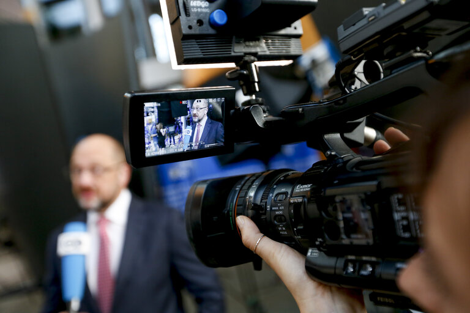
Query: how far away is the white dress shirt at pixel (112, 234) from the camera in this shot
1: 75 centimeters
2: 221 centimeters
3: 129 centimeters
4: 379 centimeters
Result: 3
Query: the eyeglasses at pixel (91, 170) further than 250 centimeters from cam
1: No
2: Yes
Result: 1
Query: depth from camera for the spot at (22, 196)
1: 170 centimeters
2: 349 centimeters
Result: 1
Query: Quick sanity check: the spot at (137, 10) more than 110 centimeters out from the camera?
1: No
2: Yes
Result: 2
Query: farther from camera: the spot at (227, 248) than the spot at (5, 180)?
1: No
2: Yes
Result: 1
